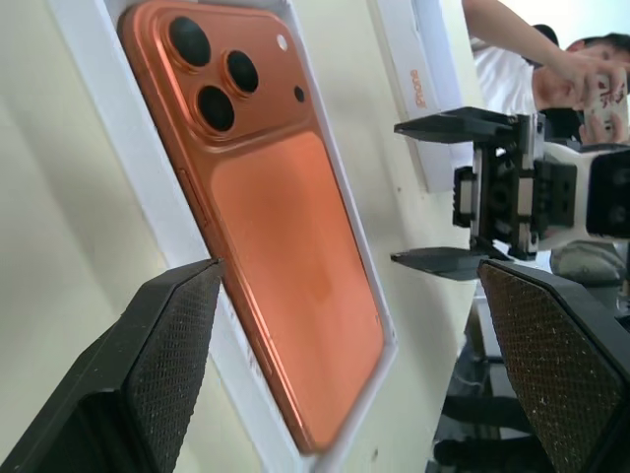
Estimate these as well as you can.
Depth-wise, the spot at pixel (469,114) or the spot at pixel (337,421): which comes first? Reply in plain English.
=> Pretty sure it's the spot at pixel (337,421).
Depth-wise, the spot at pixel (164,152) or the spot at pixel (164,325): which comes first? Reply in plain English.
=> Pretty sure it's the spot at pixel (164,325).
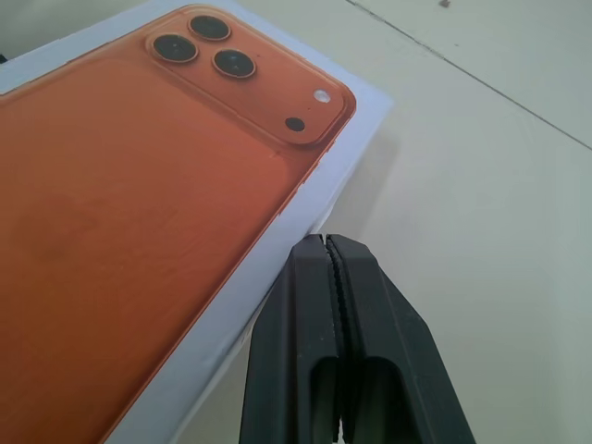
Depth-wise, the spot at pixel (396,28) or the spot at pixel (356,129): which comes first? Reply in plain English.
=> Pretty sure it's the spot at pixel (356,129).
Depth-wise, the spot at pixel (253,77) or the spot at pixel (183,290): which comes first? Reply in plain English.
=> Pretty sure it's the spot at pixel (183,290).
